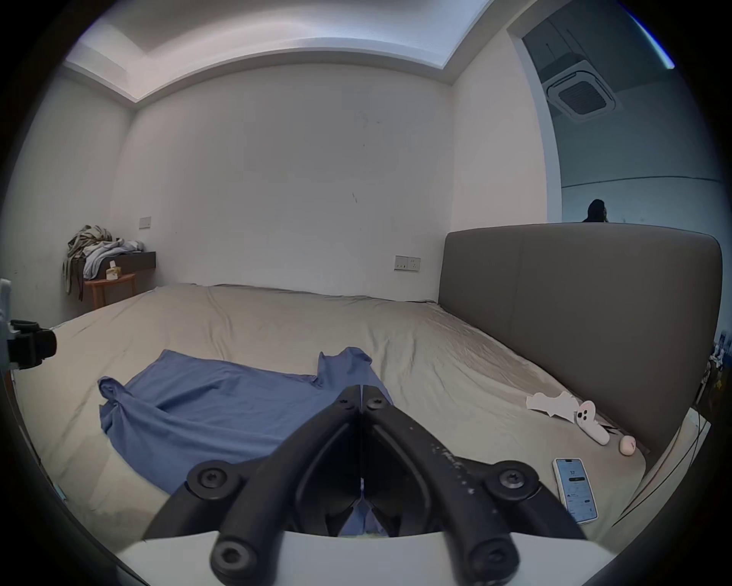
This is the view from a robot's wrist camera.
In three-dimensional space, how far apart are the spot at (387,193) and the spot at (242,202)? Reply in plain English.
It's about 99 cm.

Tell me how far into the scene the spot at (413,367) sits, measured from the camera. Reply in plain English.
The camera is 59 cm from the spot at (413,367).

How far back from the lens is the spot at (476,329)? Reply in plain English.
Roughly 96 cm.

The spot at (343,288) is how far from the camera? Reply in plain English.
The depth is 143 cm.

